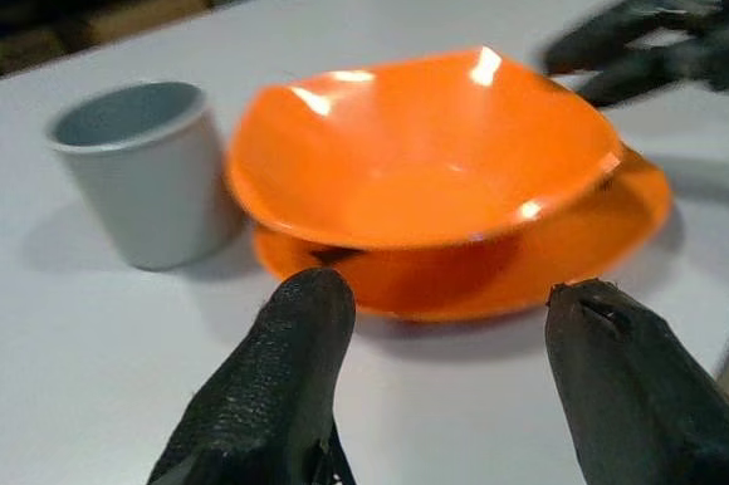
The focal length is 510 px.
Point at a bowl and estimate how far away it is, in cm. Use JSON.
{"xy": [421, 152], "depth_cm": 32.7}
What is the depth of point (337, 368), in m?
0.087
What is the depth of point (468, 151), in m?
0.318
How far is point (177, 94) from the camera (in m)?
0.287
